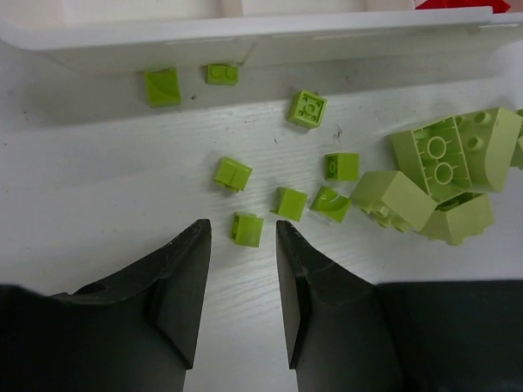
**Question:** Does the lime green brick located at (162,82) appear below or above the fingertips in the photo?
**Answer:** The lime green brick located at (162,82) appears above the fingertips in the photo.

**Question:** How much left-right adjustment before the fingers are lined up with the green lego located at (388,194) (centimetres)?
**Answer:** Probably 7.3 cm to the right.

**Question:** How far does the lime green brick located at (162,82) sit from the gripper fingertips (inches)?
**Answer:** Distance is 3.3 in.

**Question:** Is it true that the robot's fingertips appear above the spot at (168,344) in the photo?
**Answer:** Yes.

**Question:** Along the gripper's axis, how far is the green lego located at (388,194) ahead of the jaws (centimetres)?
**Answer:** 2.9 cm in the pointing direction.

